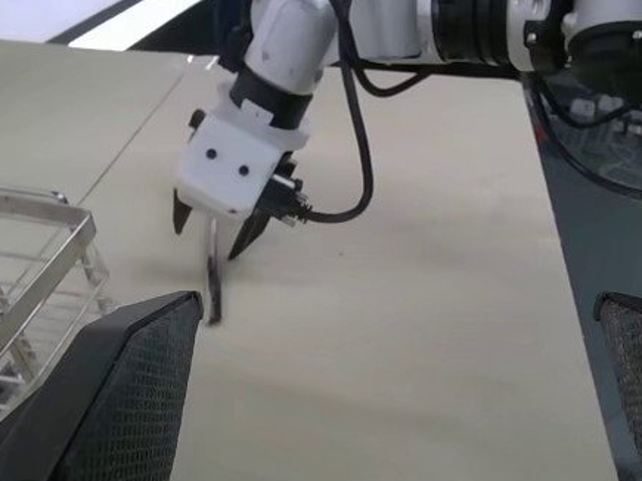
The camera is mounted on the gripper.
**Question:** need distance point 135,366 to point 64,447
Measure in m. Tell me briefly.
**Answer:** It comes to 0.016 meters.

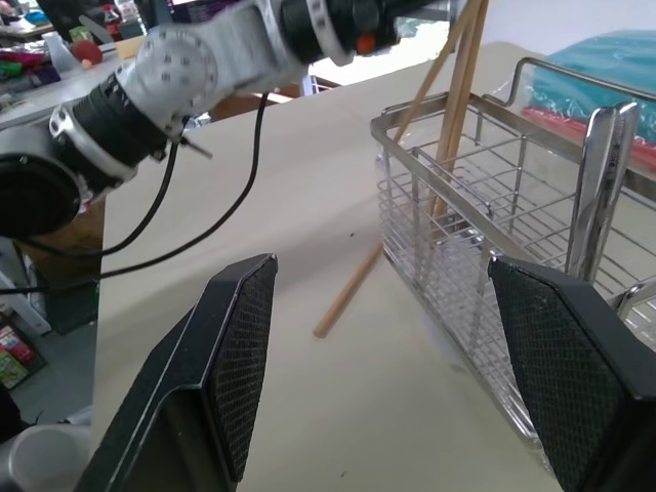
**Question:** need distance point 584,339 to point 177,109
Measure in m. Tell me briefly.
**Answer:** It comes to 0.271 meters.

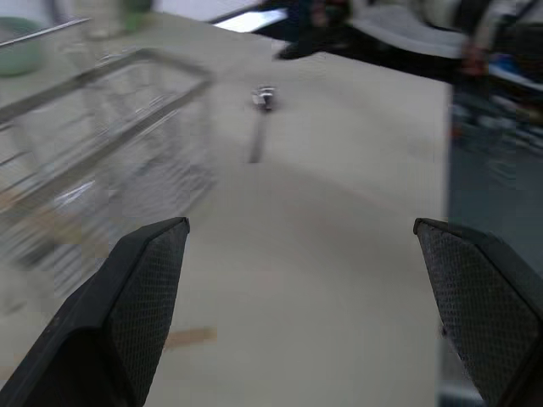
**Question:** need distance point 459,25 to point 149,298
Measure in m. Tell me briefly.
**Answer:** It comes to 0.414 meters.

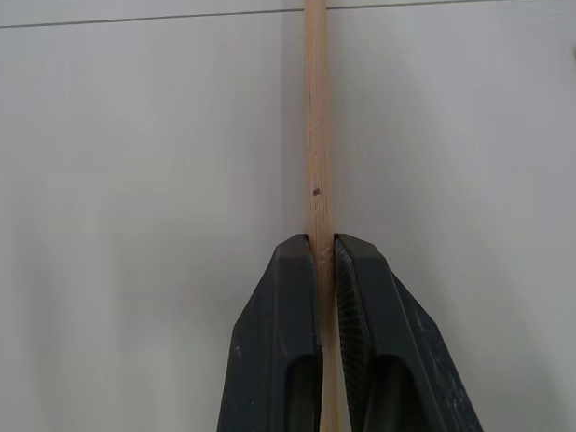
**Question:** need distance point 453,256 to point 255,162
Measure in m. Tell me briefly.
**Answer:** It comes to 0.063 meters.

